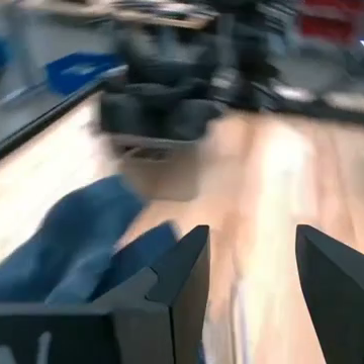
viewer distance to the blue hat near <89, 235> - 24 centimetres
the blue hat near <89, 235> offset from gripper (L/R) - left 11 centimetres
